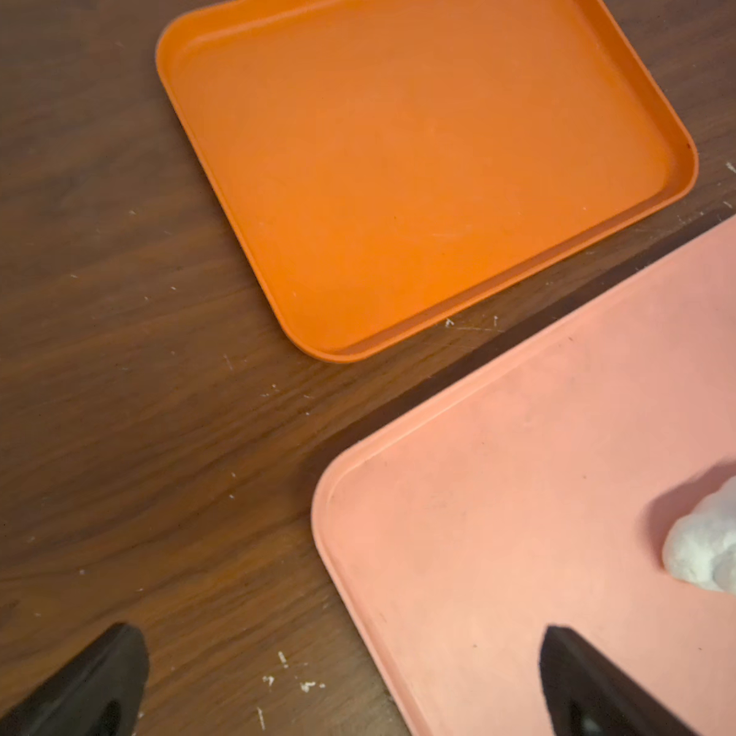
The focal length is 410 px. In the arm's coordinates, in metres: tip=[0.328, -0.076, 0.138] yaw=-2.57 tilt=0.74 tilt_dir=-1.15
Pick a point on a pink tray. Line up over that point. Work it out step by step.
Pink tray: pixel (543, 478)
Where the gripper would land: (305, 550)
Gap right in the picture ≈ 0.135 m
Gap up in the picture ≈ 0.033 m
Picture right, in the arm's axes = (cos(yaw), sin(yaw)) = (cos(-2.57), sin(-2.57)) = (-0.841, -0.541)
Picture up, in the arm's axes = (-sin(yaw), cos(yaw)) = (0.541, -0.841)
Move = gap right · picture right + gap up · picture up = 0.135 · (-0.841, -0.541) + 0.033 · (0.541, -0.841) = (-0.096, -0.101) m
New position = tip + move = (0.328, -0.076) + (-0.096, -0.101) = (0.232, -0.177) m
Length of the move = √((-0.096)² + (-0.101)²) = 0.139 m
Lined up before moving (within 0.02 m)? 0.139 ≥ 0.02, so no
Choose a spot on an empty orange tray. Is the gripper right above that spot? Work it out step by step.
Empty orange tray: pixel (415, 159)
Where the gripper would land: (305, 550)
Gap right in the picture ≈ 0.067 m
Gap up in the picture ≈ 0.219 m
Picture right, in the arm's axes = (cos(yaw), sin(yaw)) = (cos(-2.57), sin(-2.57)) = (-0.841, -0.541)
Picture up, in the arm's axes = (-sin(yaw), cos(yaw)) = (0.541, -0.841)
Move = gap right · picture right + gap up · picture up = 0.067 · (-0.841, -0.541) + 0.219 · (0.541, -0.841) = (0.062, -0.220) m
New position = tip + move = (0.328, -0.076) + (0.062, -0.220) = (0.390, -0.296) m
Length of the move = √(0.062² + (-0.220)²) = 0.229 m
Lined up (within 0.02 m)? 0.229 ≥ 0.02, so no
